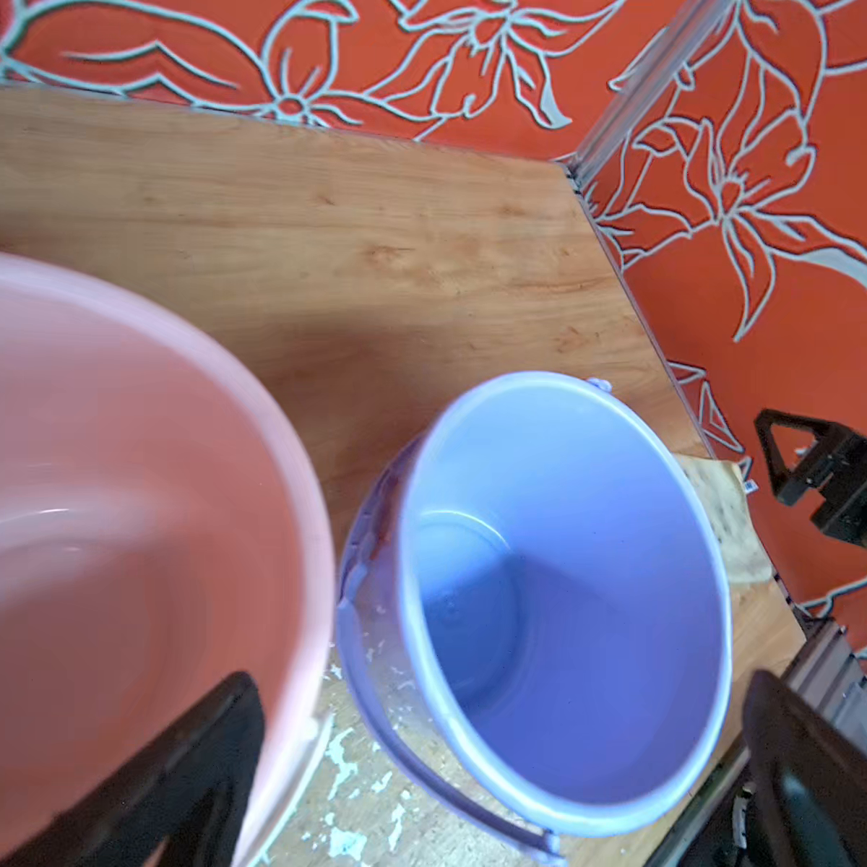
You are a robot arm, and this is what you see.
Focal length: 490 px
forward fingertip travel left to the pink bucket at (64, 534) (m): 0.16
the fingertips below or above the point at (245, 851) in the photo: above
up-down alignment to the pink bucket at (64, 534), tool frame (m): 0.10 down
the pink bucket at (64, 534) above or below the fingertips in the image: above
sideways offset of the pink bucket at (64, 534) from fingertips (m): 0.25 to the left
